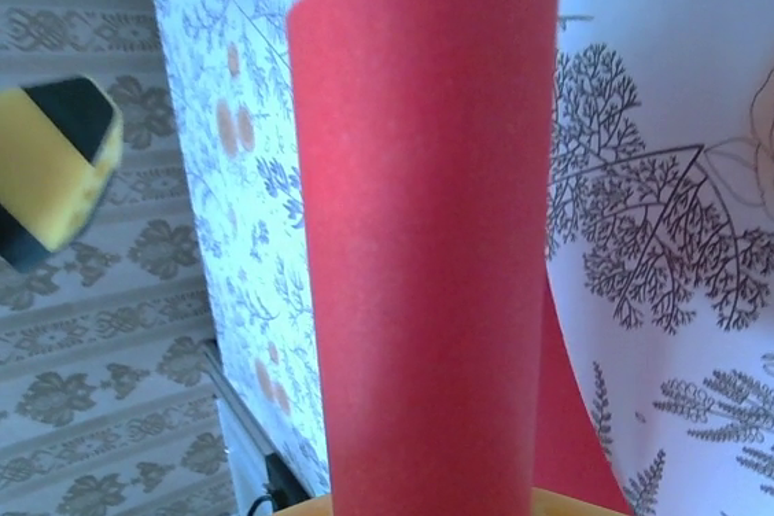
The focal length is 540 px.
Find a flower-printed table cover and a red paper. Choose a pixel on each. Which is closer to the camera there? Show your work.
Flower-printed table cover: at (707, 190), depth ~ 11.3 cm
Red paper: at (423, 81), depth ~ 4.6 cm
Comparison: 4.6 < 11.3
Closer to the camera: red paper
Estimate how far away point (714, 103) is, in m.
0.107
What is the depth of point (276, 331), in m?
0.389
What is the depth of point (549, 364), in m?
0.165
